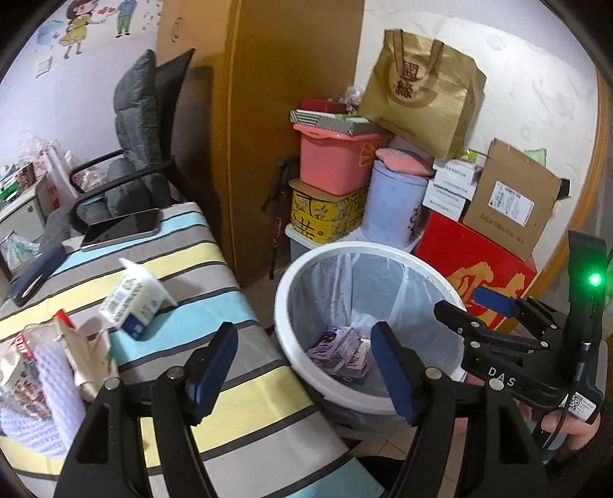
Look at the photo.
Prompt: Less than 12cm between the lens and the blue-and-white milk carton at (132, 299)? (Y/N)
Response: N

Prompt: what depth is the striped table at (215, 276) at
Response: 26.4cm

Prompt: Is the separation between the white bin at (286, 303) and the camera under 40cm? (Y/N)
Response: Y

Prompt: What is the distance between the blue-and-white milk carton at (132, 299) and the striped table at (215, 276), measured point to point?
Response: 10.8cm

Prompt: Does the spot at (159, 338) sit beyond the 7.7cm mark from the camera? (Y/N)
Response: Y

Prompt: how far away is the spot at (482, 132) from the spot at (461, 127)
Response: 20.0cm

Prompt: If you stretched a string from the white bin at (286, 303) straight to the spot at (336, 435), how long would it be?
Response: 13.9cm

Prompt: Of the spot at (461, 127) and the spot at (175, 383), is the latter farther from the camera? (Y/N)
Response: N

